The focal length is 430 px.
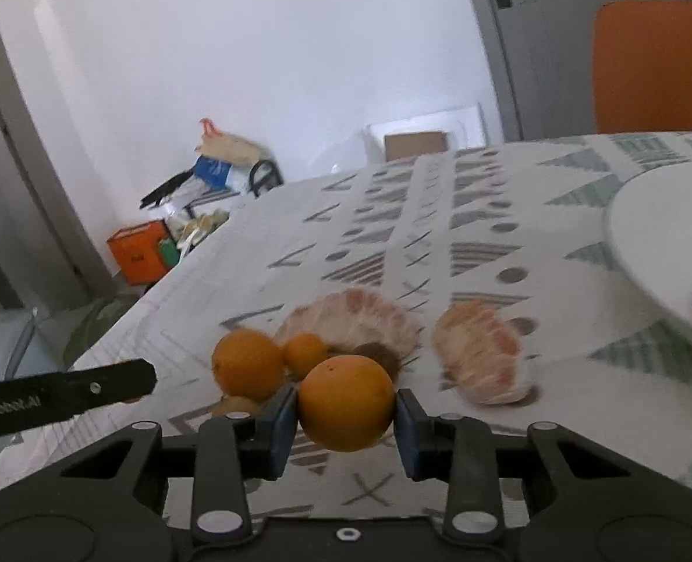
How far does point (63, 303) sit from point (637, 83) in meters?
3.225

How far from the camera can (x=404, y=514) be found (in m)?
0.152

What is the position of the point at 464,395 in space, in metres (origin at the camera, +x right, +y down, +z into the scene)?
(0.055, 0.053, 0.193)

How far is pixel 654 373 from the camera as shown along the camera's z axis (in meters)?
0.158

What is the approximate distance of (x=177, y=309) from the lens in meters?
0.357

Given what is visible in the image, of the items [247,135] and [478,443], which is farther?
[247,135]

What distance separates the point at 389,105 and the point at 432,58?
0.264 meters

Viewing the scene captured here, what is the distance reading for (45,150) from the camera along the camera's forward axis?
2.082 metres

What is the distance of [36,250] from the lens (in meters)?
2.372

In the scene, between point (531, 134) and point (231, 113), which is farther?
point (231, 113)

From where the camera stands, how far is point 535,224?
288mm

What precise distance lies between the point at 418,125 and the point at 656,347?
1.602 metres

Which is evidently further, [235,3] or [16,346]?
[235,3]

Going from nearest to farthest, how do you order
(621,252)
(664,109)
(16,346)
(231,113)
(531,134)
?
(621,252), (664,109), (16,346), (531,134), (231,113)

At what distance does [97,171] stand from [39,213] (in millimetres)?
487

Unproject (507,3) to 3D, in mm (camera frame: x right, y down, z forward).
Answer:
(573, -1001, 1248)

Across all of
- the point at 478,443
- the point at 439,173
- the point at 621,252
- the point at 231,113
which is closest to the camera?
the point at 478,443

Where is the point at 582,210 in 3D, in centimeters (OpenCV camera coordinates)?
(17.5, -5.3, 28.5)

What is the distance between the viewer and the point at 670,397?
14.5cm

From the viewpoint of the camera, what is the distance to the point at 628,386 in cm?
15.9

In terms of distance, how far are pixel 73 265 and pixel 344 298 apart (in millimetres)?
2893

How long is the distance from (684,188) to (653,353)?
13.6 centimetres

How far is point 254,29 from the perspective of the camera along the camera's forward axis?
1.600 m
